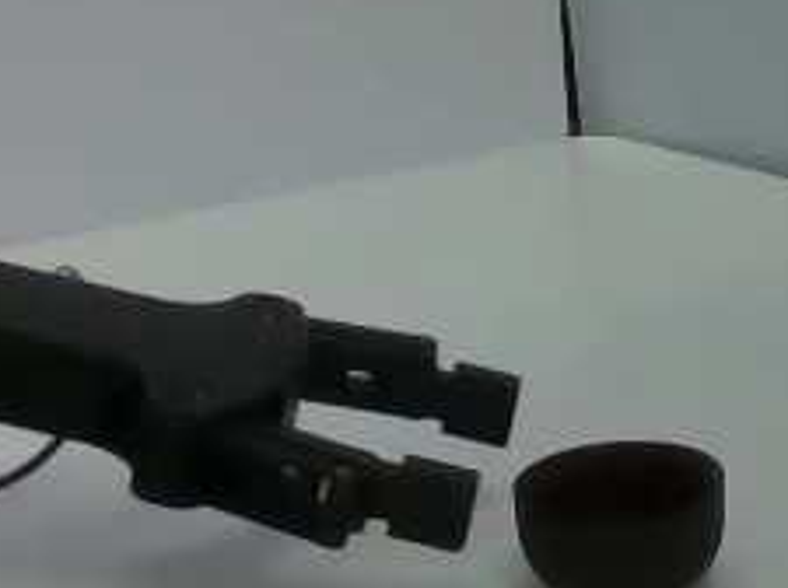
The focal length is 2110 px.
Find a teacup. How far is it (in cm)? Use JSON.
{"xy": [628, 523], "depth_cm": 49.0}
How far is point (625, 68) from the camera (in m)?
1.016
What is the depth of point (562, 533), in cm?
49.4
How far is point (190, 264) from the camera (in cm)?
85.6
